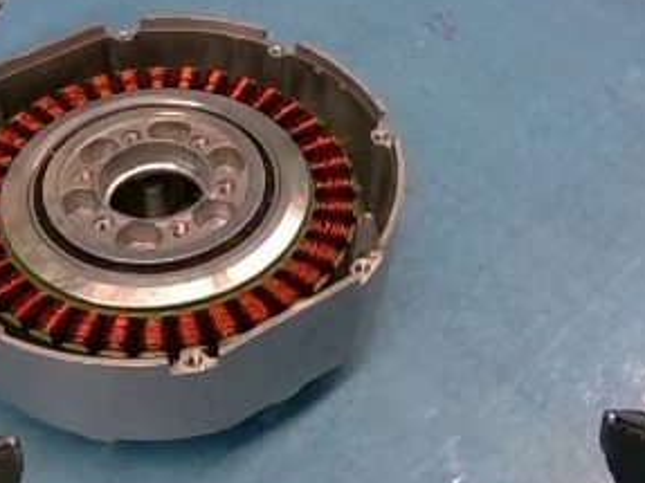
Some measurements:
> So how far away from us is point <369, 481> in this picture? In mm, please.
168 millimetres
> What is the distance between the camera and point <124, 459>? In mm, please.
163 millimetres
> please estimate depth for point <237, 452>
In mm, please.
167 millimetres
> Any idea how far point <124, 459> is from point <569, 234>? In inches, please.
4.5 inches
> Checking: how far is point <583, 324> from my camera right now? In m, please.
0.197 metres
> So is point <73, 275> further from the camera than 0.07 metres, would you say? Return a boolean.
True
